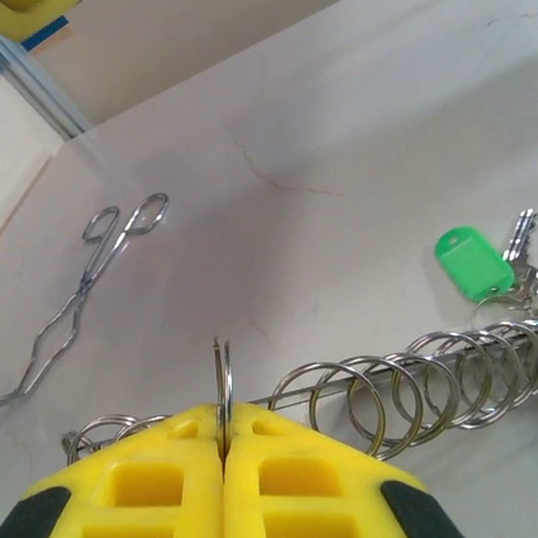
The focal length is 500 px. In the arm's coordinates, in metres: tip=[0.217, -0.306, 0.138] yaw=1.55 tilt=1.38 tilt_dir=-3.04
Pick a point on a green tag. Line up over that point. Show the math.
Green tag: at (474, 262)
Spot straight below the gripper: below the image
Error right in the image: about 0.061 m
Error up in the image: about 0.118 m
Image right, in the arm's axes = (cos(yaw), sin(yaw)) = (cos(1.55), sin(1.55)) = (0.021, 1.000)
Image up, in the arm's axes = (-sin(yaw), cos(yaw)) = (-1.000, 0.021)
Move = error right * image right + error up * image up = 0.061 * (0.021, 1.000) + 0.118 * (-1.000, 0.021) = (-0.117, 0.063) m
New position = tip + move = (0.217, -0.306) + (-0.117, 0.063) = (0.100, -0.243) m
Distance to move = sqrt((-0.117)^2 + 0.063^2) = 0.133 m
Already lined up (within 0.02 m)? 0.133 >= 0.02, so no
